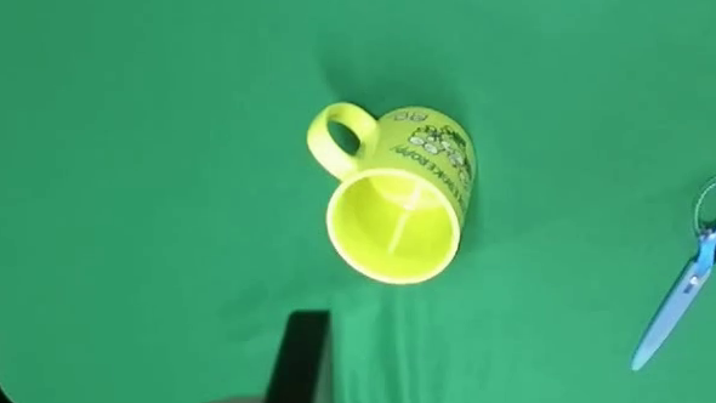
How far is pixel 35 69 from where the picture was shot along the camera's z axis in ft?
2.271

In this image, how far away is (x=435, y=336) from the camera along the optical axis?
726 millimetres

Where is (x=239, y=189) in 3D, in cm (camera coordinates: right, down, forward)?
(-9.2, -0.9, 70.0)

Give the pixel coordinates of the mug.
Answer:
(419,182)

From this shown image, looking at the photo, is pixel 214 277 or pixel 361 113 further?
pixel 214 277

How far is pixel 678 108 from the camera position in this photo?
1.914 ft

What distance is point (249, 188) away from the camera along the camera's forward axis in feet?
2.292

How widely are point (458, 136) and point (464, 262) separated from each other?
0.368 feet

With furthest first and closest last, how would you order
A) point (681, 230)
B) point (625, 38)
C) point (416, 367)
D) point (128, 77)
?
1. point (416, 367)
2. point (128, 77)
3. point (681, 230)
4. point (625, 38)

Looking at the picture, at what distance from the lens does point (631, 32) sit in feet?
1.858

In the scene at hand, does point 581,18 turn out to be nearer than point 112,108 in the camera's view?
Yes

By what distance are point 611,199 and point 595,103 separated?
7.4 cm

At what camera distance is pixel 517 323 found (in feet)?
2.296

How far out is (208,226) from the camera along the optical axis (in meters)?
0.726

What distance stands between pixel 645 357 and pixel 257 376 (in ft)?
1.106

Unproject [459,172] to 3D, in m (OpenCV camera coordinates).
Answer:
(0.069, -0.019, 0.603)

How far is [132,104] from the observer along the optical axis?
2.254 feet

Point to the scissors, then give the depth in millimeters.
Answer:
[693,277], 638 millimeters

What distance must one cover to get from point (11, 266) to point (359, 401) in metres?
0.330
